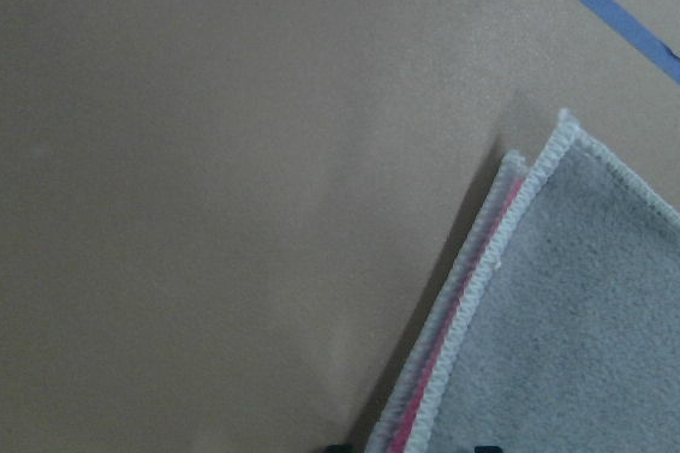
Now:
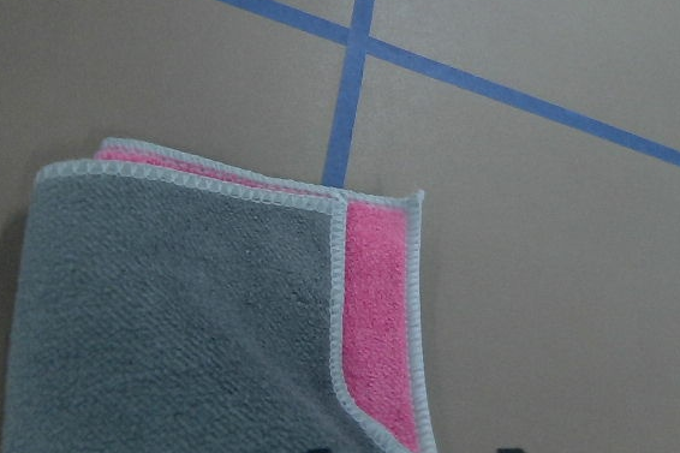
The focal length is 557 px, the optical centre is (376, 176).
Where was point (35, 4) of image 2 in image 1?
[578, 90]
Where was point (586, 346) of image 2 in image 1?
out of view
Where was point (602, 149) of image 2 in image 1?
out of view
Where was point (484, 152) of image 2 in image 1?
out of view
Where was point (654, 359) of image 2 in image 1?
out of view
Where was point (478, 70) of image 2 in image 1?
out of view
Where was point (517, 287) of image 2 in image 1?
out of view
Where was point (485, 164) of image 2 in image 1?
out of view
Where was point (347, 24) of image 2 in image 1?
out of view
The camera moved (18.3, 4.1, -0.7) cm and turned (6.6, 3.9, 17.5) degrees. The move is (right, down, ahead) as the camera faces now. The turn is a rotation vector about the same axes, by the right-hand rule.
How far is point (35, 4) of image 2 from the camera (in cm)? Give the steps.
In image 1: (578, 90)
Lens distortion: small
Without the rotation = (578, 90) rotated by (-6.6, -3.9, -17.5) degrees = (510, 106)
Disparity in x = 510 - 35 = 475 px
Pixels from centre = 510 - 376 = 134 px
Depth = (focal length * move right - pixels from centre * move ahead) / disparity = (557 * 18.3 - 134 * (-0.7)) / 475 = (10193.1 - (-93.8)) / 475 = 10286.9 / 475 = 21.7 cm
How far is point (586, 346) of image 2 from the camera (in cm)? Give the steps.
In image 1: out of view, so can't triangulate
Depth by eye ≈ 26.7 cm
